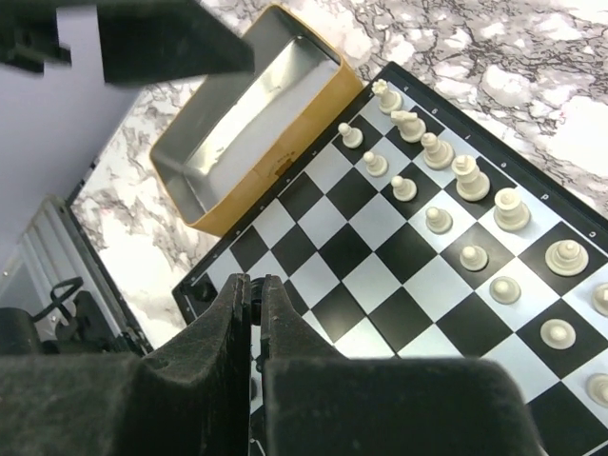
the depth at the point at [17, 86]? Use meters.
Looks like 0.473 m.
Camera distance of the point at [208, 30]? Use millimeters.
Roughly 192 mm.
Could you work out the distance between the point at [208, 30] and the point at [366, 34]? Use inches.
~8.6 in
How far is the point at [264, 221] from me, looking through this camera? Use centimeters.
Around 35.4 cm.
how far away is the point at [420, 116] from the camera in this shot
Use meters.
It's roughly 0.307 m from the lens.
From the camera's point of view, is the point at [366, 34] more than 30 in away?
No
